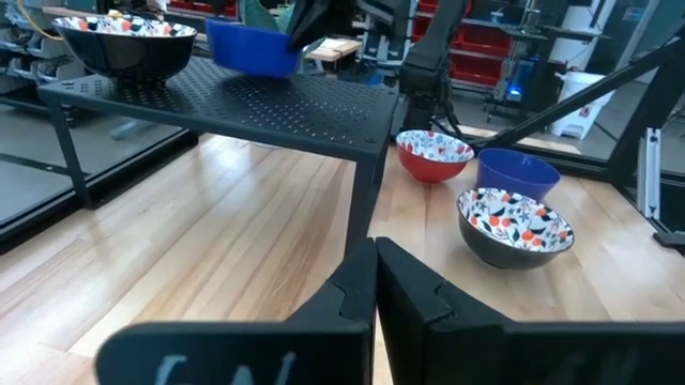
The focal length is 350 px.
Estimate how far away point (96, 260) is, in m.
0.324
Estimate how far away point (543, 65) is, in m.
3.341
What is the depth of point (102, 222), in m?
0.370
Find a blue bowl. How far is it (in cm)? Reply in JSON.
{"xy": [510, 165], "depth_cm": 54.5}
